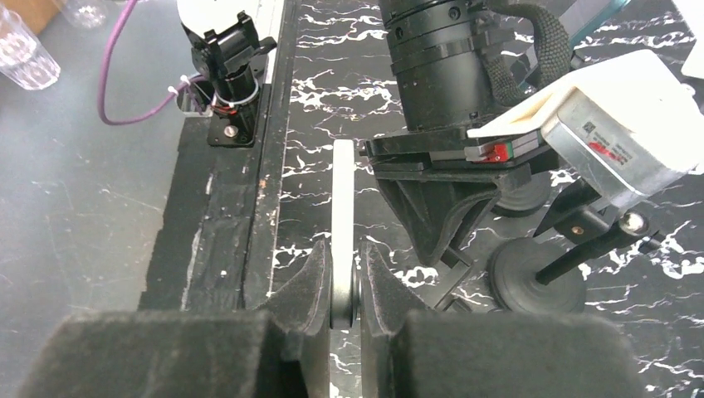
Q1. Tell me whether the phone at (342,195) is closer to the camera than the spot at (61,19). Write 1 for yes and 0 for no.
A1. 1

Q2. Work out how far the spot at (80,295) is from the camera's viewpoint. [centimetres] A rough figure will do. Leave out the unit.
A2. 43

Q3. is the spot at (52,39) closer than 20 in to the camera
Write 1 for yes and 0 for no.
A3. 0

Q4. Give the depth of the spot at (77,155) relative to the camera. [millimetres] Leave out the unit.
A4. 526

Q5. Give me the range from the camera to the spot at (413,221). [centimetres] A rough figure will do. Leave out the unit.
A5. 25

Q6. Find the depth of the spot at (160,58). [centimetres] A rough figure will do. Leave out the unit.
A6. 62

